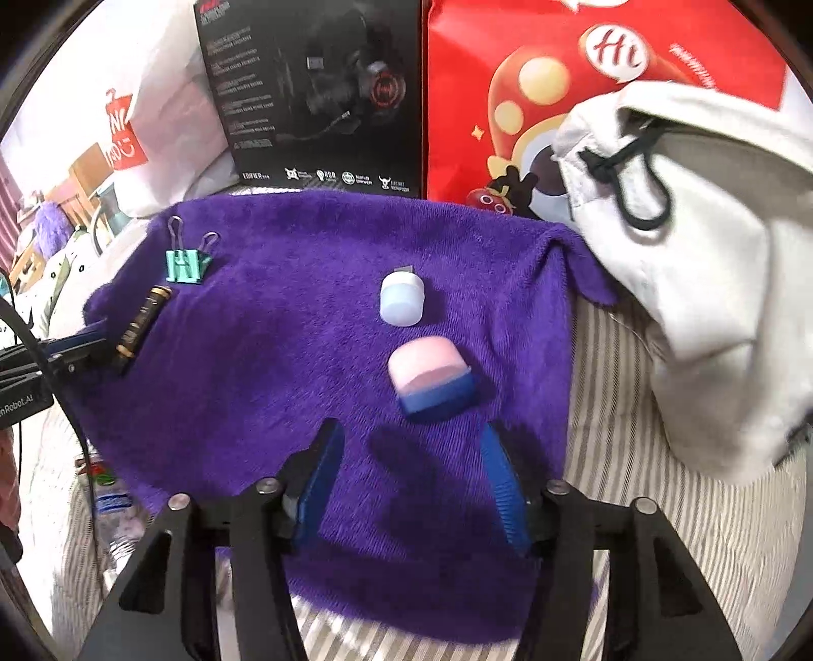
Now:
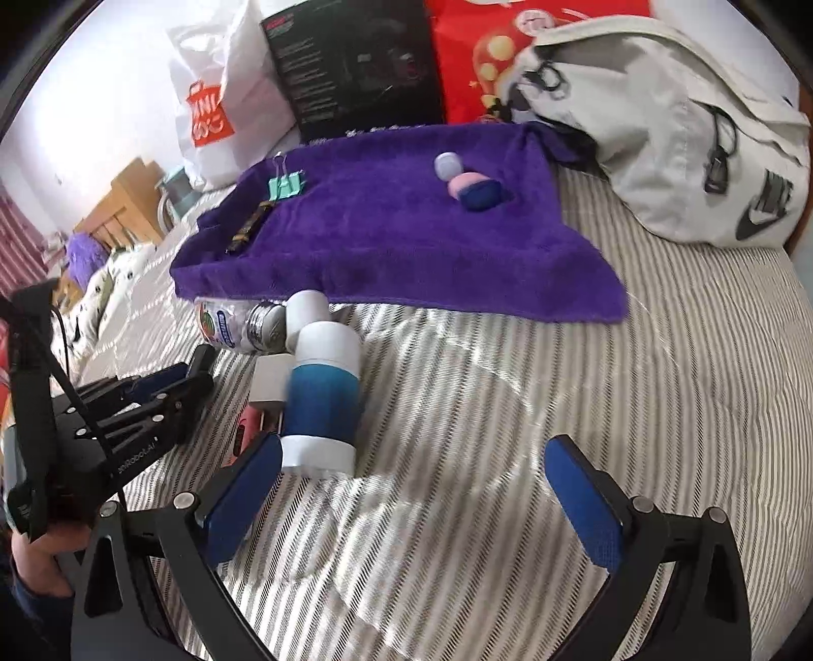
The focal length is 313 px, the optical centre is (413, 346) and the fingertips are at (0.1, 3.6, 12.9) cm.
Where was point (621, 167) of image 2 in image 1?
[682, 373]
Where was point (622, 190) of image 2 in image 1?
[667, 401]
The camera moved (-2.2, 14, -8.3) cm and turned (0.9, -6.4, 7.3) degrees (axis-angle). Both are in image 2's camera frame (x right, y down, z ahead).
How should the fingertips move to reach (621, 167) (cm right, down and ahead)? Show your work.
In image 1: (682, 373)
Lens distortion: too large to triangulate
Depth by eye ≈ 18.2 cm
Right of the camera ≈ 17.0 cm
Down from the camera ≈ -14.6 cm
From the fingertips = (right, down, depth) - fingertips = (17.0, -14.6, 18.2) - (0.1, 3.6, 12.9) = (16.9, -18.2, 5.3) cm
Is that point where the fingertips would close? no
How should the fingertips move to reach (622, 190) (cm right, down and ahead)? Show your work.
In image 1: (667, 401)
Lens distortion: too large to triangulate
Depth by eye ≈ 19.2 cm
Right of the camera ≈ 17.3 cm
Down from the camera ≈ -12.9 cm
From the fingertips = (right, down, depth) - fingertips = (17.3, -12.9, 19.2) - (0.1, 3.6, 12.9) = (17.2, -16.5, 6.3) cm
Is that point where the fingertips would close? no
